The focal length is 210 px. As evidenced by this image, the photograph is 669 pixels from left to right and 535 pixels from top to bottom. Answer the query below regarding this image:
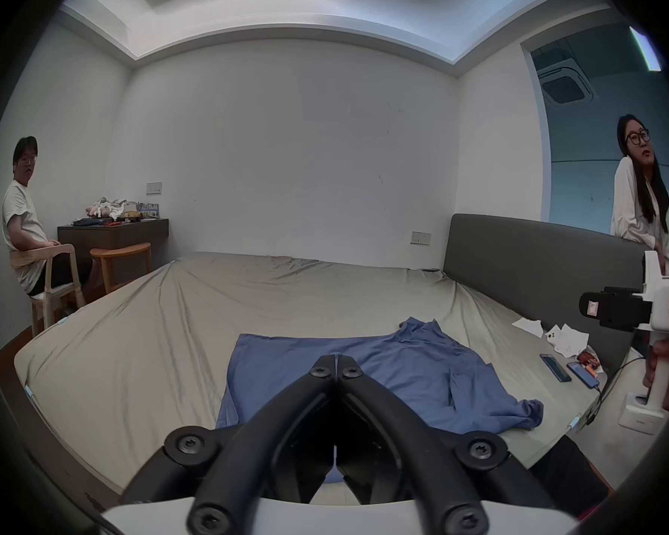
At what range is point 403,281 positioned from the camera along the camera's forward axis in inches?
49.98

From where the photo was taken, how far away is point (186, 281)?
855 millimetres

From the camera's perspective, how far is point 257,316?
0.679m

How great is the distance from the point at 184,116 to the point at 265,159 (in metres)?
0.843

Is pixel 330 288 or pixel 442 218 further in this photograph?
pixel 442 218

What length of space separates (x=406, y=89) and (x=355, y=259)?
1.476 meters

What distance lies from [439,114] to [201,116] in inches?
75.13

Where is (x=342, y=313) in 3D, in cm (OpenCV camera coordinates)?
(2.9, 17.1, 78.7)

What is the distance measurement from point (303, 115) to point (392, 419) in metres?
1.671

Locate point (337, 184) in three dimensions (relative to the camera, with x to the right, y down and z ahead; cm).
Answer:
(1.7, -58.5, 141.9)

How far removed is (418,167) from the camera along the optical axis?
4.729ft

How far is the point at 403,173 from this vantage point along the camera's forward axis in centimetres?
144.5

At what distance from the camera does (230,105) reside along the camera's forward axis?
1160 mm

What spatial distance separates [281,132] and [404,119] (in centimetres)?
94.3

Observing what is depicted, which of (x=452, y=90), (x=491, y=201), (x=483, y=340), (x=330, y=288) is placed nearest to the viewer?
(x=483, y=340)

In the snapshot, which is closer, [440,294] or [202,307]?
[202,307]

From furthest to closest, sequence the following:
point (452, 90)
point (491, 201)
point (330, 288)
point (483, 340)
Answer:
point (452, 90) → point (491, 201) → point (330, 288) → point (483, 340)

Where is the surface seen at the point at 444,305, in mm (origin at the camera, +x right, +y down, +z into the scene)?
(534, 188, 938)

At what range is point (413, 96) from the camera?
128.2 centimetres

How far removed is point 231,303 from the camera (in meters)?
0.736

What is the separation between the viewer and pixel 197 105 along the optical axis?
1108 mm

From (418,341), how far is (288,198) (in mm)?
1213
